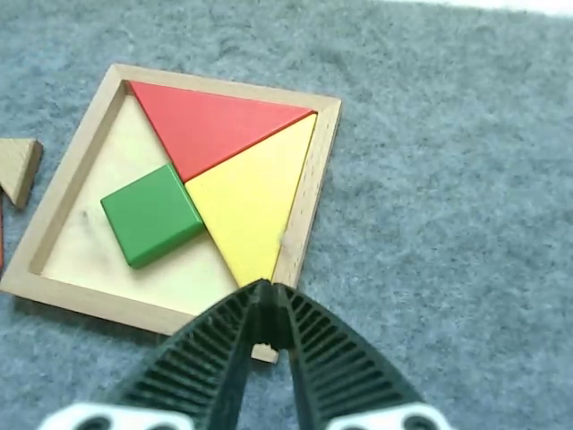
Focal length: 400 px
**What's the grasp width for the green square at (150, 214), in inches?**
1.3

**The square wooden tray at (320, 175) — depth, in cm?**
17.4

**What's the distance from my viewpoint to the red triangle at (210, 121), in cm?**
18.8

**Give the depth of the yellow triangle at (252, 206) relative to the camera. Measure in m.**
0.170

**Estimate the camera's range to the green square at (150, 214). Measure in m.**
0.171

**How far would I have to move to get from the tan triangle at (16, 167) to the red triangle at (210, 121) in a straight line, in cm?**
9.2

